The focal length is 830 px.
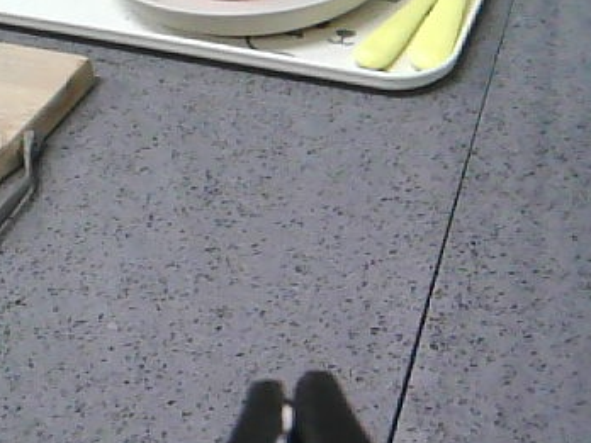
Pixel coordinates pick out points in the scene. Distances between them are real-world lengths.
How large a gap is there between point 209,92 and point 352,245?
0.144m

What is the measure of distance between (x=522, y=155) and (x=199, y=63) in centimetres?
19.3

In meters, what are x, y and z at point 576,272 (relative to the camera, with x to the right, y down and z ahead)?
(0.119, 0.021, 0.356)

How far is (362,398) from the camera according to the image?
0.314 metres

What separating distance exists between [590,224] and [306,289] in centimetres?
13.1

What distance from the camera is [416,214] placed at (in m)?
0.386

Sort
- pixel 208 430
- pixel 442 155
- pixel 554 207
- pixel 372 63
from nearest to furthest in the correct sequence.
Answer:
pixel 208 430 → pixel 554 207 → pixel 442 155 → pixel 372 63

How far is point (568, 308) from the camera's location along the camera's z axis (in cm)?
34.2

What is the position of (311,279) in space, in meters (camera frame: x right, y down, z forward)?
(0.007, 0.025, 0.359)

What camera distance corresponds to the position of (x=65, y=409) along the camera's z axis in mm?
316

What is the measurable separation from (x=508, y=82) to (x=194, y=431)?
26.5cm

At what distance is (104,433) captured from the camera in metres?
0.308

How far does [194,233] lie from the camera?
0.382 meters

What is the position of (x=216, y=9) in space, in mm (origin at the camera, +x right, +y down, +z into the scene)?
(-49, -132, 519)

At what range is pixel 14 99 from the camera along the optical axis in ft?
1.434

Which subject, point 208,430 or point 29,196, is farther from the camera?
point 29,196

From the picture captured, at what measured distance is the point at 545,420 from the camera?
1.000 feet

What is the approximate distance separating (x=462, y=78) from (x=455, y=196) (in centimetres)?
9.8

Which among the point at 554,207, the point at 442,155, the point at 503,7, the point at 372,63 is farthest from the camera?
the point at 503,7

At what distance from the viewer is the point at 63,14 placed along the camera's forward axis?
52.9cm

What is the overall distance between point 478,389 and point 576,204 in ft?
0.384

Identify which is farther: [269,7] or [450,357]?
[269,7]

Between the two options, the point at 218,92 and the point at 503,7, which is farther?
the point at 503,7
